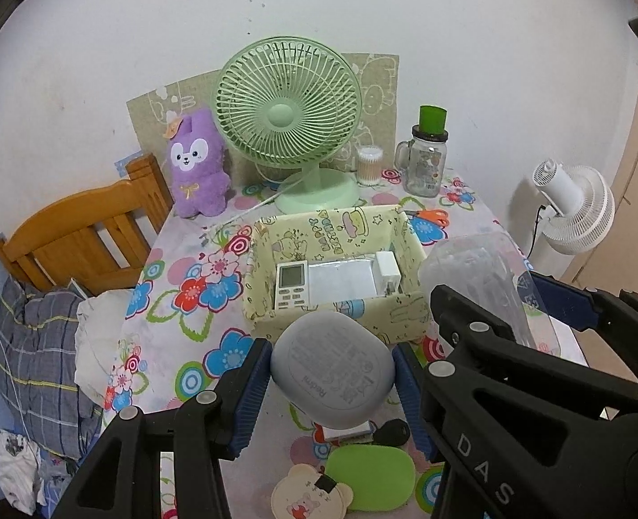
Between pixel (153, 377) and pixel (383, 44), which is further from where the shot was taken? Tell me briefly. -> In this photo, of pixel (383, 44) and pixel (153, 377), the more distant one is pixel (383, 44).
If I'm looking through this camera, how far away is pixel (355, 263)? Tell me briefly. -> Looking through the camera, pixel (355, 263) is about 16.0 inches away.
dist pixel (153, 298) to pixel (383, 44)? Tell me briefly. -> The direct distance between pixel (153, 298) and pixel (383, 44) works out to 25.8 inches.
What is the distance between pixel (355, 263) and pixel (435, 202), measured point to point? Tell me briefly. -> The Euclidean distance from pixel (355, 263) to pixel (435, 202) measures 10.0 inches.
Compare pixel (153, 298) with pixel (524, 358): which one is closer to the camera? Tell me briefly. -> Comparing pixel (153, 298) and pixel (524, 358), the smaller distance from the camera belongs to pixel (524, 358).
